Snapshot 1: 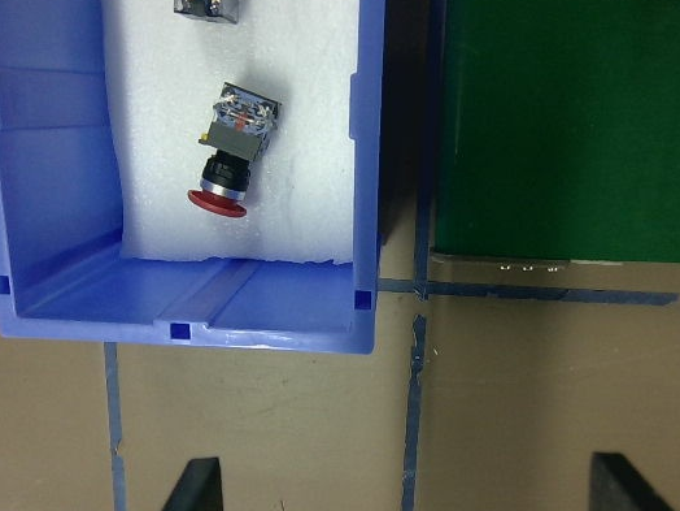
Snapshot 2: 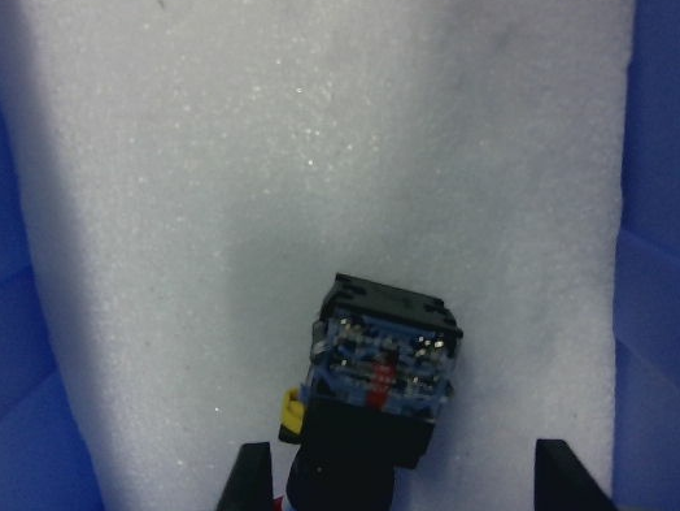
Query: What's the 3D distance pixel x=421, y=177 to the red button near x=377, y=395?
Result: 6 centimeters
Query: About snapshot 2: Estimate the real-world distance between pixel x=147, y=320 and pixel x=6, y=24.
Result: 9 centimeters
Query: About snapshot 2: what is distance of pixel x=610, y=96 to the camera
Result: 16 centimeters
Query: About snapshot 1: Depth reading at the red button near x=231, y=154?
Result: 37 centimeters
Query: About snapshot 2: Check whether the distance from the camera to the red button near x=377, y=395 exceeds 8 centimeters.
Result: yep
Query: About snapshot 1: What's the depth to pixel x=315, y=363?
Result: 46 centimeters
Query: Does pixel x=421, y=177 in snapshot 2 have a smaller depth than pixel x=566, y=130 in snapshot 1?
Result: yep
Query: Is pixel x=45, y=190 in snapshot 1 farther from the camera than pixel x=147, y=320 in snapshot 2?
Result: yep
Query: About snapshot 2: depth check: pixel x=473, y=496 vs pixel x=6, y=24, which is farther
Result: pixel x=473, y=496
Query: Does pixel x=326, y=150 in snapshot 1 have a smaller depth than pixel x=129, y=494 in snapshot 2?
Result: nope
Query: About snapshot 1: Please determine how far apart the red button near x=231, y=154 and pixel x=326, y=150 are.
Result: 6 centimeters
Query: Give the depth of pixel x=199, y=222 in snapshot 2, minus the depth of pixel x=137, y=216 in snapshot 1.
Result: -24 centimeters
